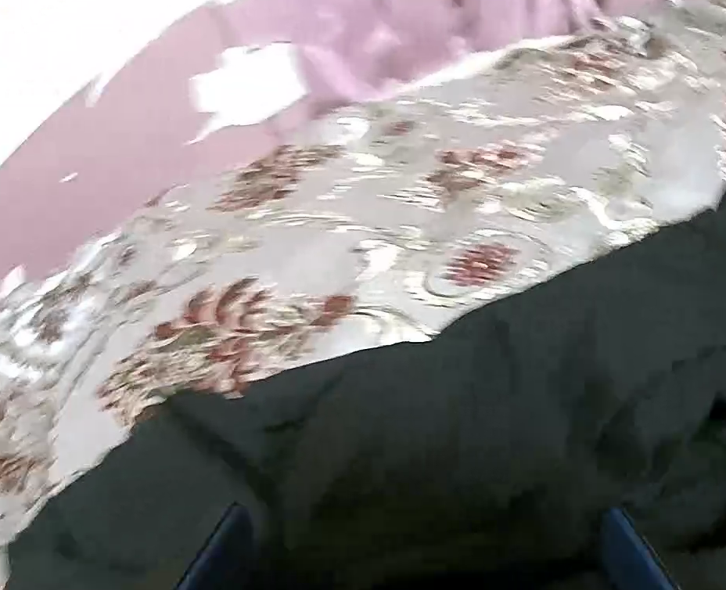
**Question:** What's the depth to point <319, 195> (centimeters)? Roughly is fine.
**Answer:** 53 centimeters

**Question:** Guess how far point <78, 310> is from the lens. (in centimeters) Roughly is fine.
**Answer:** 67 centimeters

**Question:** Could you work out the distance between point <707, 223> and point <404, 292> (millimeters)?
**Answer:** 167 millimeters

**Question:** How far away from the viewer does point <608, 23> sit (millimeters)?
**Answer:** 832 millimeters

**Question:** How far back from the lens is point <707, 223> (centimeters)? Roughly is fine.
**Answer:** 17 centimeters

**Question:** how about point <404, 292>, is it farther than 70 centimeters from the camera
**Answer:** no

